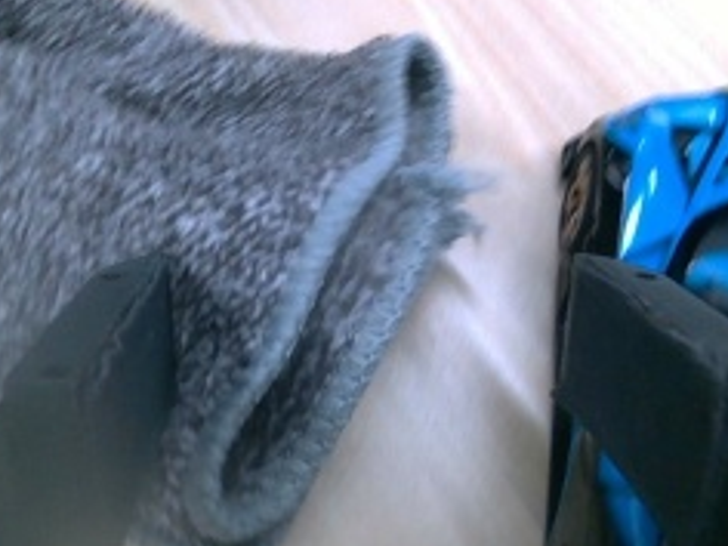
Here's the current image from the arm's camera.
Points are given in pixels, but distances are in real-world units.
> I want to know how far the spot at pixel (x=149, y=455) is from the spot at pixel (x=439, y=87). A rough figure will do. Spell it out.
Eight centimetres.
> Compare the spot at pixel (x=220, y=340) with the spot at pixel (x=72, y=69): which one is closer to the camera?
The spot at pixel (x=220, y=340).
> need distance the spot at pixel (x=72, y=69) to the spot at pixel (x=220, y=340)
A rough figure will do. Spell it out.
Seven centimetres.
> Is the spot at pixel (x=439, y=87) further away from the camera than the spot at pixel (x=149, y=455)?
Yes.
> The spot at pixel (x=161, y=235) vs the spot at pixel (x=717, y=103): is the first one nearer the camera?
Yes.
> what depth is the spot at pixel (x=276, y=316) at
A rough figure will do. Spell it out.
Eleven centimetres.
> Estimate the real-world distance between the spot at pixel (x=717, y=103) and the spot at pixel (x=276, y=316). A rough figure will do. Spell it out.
Ten centimetres.
